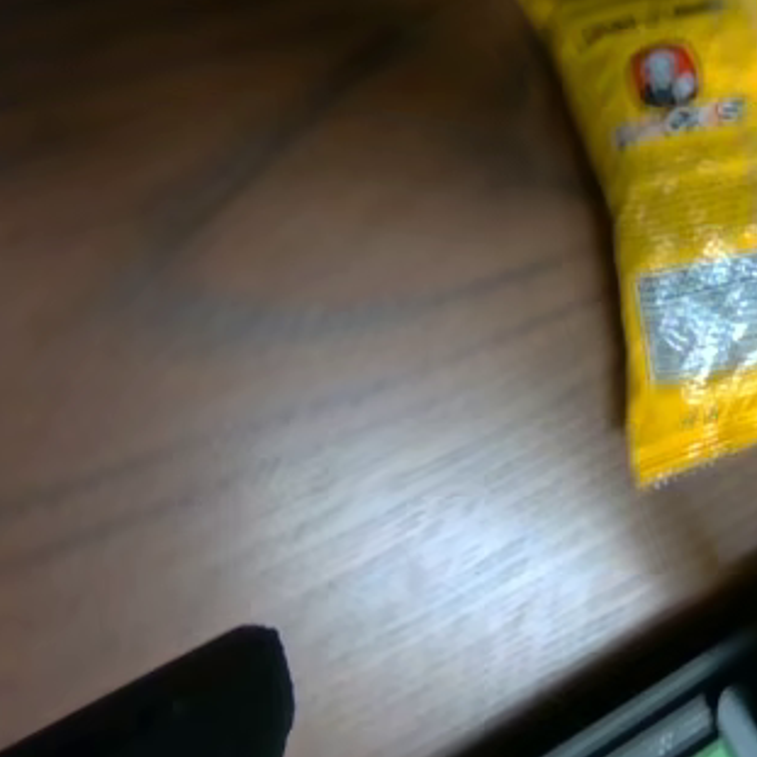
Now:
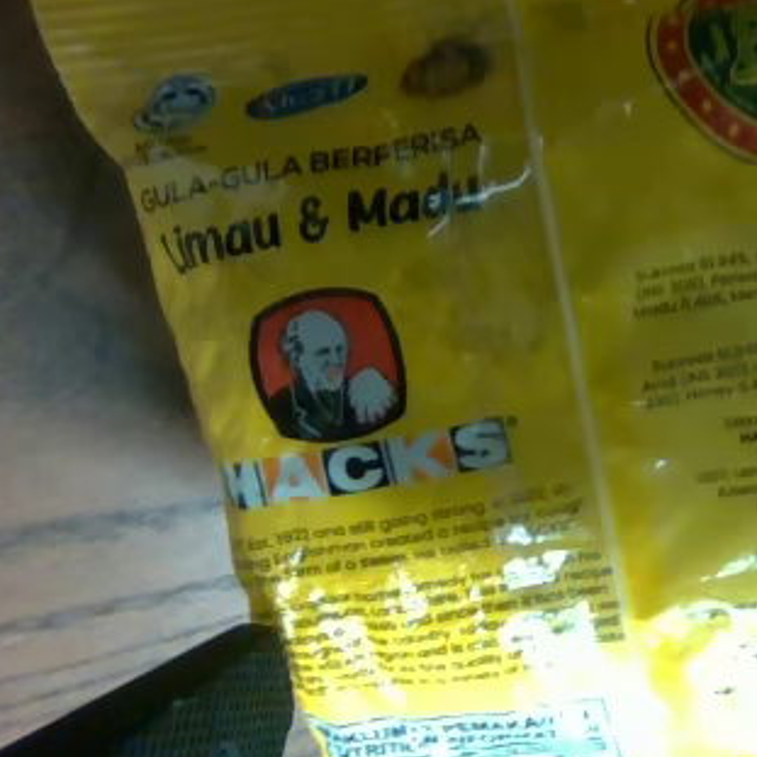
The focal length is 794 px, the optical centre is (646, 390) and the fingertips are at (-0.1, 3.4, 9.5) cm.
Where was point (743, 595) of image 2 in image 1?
out of view
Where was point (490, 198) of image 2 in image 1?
[728, 3]
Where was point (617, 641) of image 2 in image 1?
out of view
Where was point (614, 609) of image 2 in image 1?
out of view
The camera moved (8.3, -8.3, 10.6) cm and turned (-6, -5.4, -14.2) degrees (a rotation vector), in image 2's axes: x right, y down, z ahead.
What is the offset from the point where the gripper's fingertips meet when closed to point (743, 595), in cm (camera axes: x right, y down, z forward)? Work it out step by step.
In image 1: out of view, so can't triangulate
Depth by eye ≈ 9.5 cm
Right of the camera = (x - centre x) · depth / focal length = (743 - 646) · 9.5 / 794 = 1.2 cm
Down from the camera = (y - centre y) · depth / focal length = (595 - 390) · 9.5 / 794 = 2.5 cm
Offset = (right, down, depth) - fingertips = (1.2, 2.5, 9.5) - (-0.1, 3.4, 9.5) = (1.3, -0.9, 0.0) cm
Between the fingers? yes
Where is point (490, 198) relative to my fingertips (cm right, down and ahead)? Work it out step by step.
In image 1: (728, 3)
Lens distortion: small
Without the rotation = (728, 3) rotated by (6, 5.4, 14.2) degrees = (922, -70)
Parallax in x = 922 - 490 = 432 px
Pixels from centre = 922 - 646 = 276 px
Depth = (focal length · move right - pixels from centre · move ahead) / parallax = (794 · 8.3 - 276 · 10.6) / 432 = (6590.2 - 2925.6) / 432 = 3664.6 / 432 = 8.5 cm
Right of the camera = (x - centre x) · depth / focal length = (490 - 646) · 8.5 / 794 = -1.7 cm
Down from the camera = (y - centre y) · depth / focal length = (198 - 390) · 8.5 / 794 = -2.1 cm
Offset = (right, down, depth) - fingertips = (-1.7, -2.1, 8.5) - (-0.1, 3.4, 9.5) = (-1.6, -5.5, -1.0) cm
Between the fingers? no
